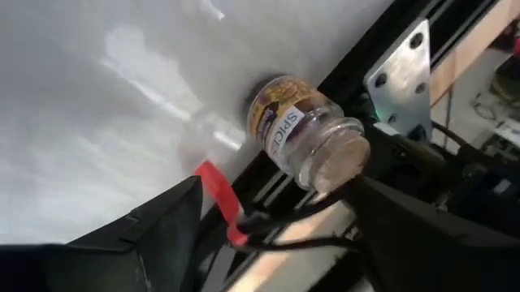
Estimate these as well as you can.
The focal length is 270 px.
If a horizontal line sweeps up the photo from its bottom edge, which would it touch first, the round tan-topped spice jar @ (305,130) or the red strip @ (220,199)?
the red strip
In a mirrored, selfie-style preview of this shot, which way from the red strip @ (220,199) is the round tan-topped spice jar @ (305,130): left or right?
left
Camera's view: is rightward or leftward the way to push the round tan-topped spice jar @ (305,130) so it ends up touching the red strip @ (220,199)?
leftward
